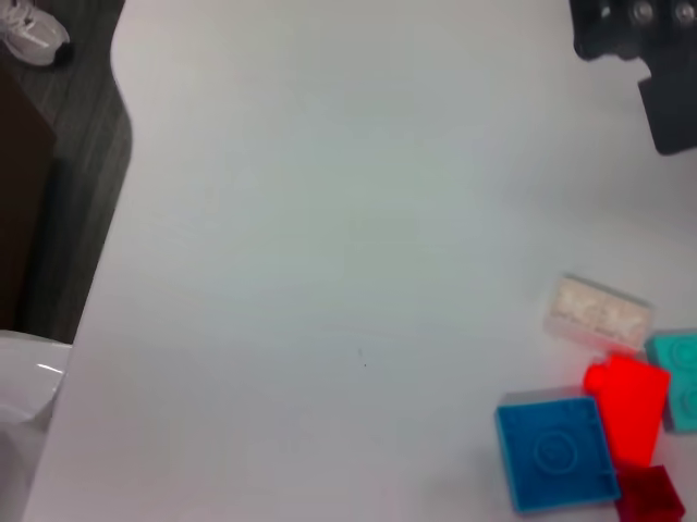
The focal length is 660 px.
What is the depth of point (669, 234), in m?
0.24
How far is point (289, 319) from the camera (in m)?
0.23
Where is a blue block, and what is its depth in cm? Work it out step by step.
Position in the image: (558, 462)
Edge pixels: (504, 462), (607, 444)
Size in pixels = sqrt((607 - 504)^2 + (462 - 444)^2) = 105 px
Actual size: about 3.2 cm
Distance = focal length * actual size / size in pixels = 660 * 3.2 / 105 = 20.1 cm
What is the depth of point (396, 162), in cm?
25.7
